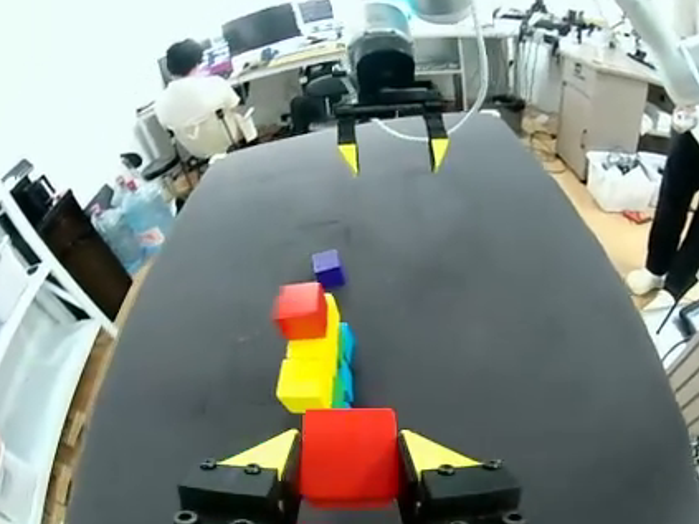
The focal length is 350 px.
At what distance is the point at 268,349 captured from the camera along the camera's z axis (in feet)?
1.180

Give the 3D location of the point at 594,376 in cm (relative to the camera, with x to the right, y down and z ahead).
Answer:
(23.7, 10.2, 26.1)

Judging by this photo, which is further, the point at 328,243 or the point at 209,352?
the point at 328,243

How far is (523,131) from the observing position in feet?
7.368

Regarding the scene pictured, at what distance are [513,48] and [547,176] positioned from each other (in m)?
2.357

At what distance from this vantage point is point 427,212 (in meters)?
0.480

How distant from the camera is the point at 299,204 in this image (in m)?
0.559

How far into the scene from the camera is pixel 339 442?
95mm

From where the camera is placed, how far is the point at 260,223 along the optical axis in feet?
1.773

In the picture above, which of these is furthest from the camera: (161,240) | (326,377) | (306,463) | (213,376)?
(161,240)

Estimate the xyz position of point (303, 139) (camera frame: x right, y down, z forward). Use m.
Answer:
(-0.105, -0.285, 0.768)

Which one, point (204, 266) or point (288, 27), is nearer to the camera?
point (204, 266)

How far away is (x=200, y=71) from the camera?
7.383 feet

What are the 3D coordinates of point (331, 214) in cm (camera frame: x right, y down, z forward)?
(-2.7, -7.2, 51.9)

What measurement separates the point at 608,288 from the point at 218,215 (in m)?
0.611

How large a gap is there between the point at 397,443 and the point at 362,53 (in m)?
0.394

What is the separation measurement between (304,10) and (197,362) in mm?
2869

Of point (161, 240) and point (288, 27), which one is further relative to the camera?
point (288, 27)

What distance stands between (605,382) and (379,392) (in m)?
0.226

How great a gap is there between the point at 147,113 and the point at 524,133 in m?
2.874

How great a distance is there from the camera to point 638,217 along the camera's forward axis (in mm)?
1435

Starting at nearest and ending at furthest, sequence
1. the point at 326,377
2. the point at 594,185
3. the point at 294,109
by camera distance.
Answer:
the point at 326,377 < the point at 594,185 < the point at 294,109

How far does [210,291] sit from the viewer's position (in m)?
0.449
